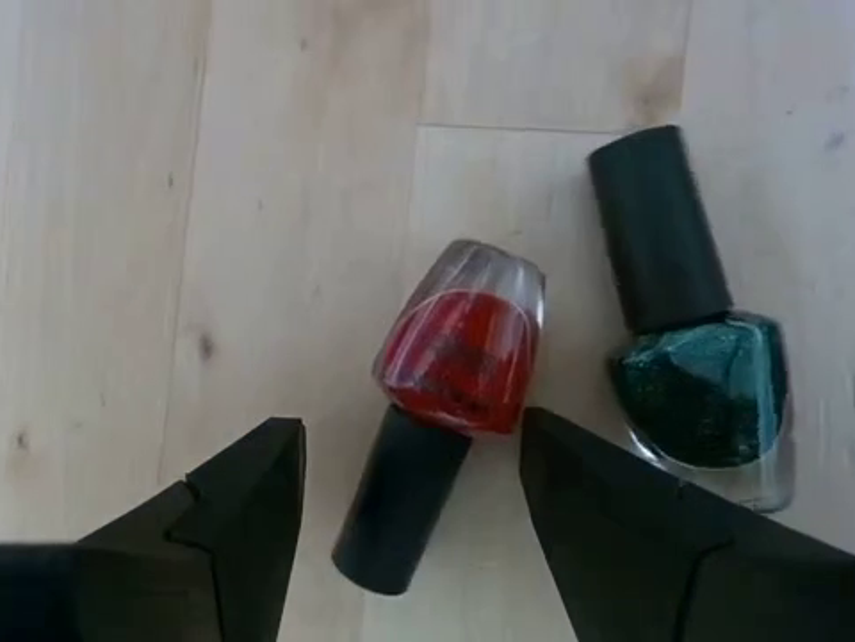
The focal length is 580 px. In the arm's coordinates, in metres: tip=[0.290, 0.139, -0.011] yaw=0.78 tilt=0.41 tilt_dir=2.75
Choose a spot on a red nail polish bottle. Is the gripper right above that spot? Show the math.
Red nail polish bottle: pixel (455, 359)
Going straight down, the gripper lands at: (412, 426)
Offset right in the image ≈ 0.008 m
Offset up in the image ≈ 0.013 m
Image right, in the arm's axes = (cos(yaw), sin(yaw)) = (cos(0.78), sin(0.78)) = (0.711, 0.703)
Image up, in the arm's axes = (-sin(yaw), cos(yaw)) = (-0.703, 0.711)
Move = offset right * image right + offset up * image up = 0.008 * (0.711, 0.703) + 0.013 * (-0.703, 0.711) = (-0.003, 0.015) m
Goal = tip + move = (0.290, 0.139) + (-0.003, 0.015) = (0.287, 0.154) m
Length of the move = sqrt((-0.003)^2 + 0.015^2) = 0.015 m
Lined up (within 0.02 m)? 0.015 < 0.02, so yes
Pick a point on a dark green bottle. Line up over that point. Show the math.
Dark green bottle: pixel (700, 382)
Going straight down, the gripper lands at: (412, 426)
Offset right in the image ≈ 0.046 m
Offset up in the image ≈ 0.009 m
Image right, in the arm's axes = (cos(yaw), sin(yaw)) = (cos(0.78), sin(0.78)) = (0.711, 0.703)
Image up, in the arm's axes = (-sin(yaw), cos(yaw)) = (-0.703, 0.711)
Move = offset right * image right + offset up * image up = 0.046 * (0.711, 0.703) + 0.009 * (-0.703, 0.711) = (0.026, 0.039) m
Goal = tip + move = (0.290, 0.139) + (0.026, 0.039) = (0.316, 0.178) m
Length of the move = sqrt(0.026^2 + 0.039^2) = 0.047 m
Lined up already (within 0.02 m)? 0.047 >= 0.02, so no
